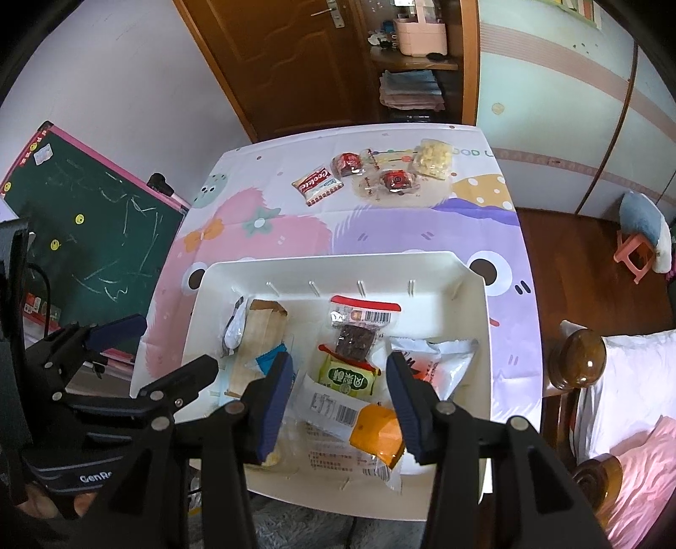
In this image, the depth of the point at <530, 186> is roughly 0.901 m.
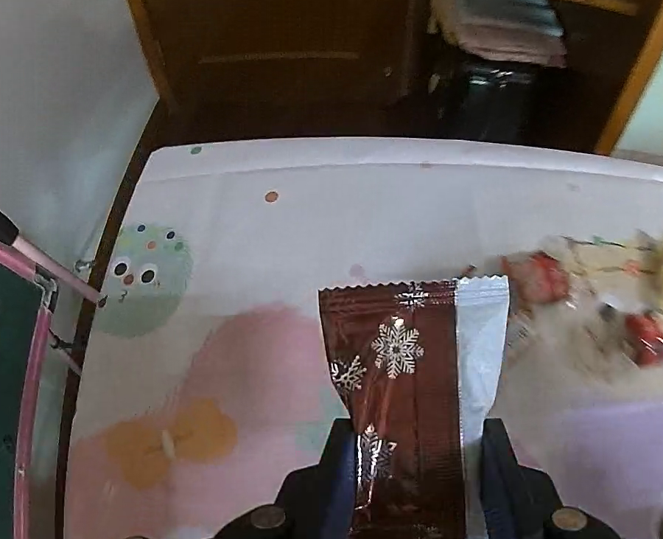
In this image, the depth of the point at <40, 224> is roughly 0.922 m.
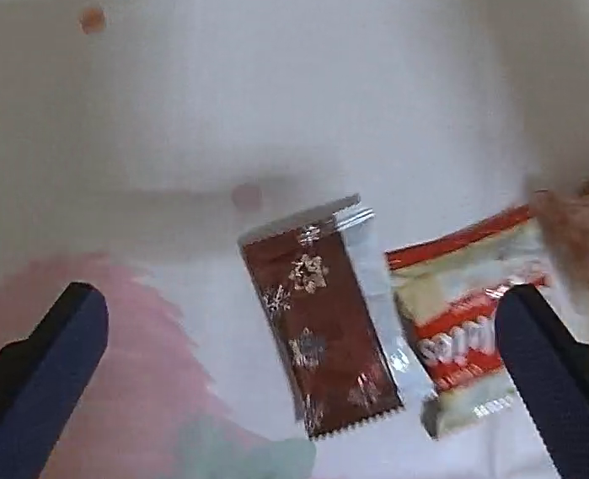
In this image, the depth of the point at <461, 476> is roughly 0.201 m.
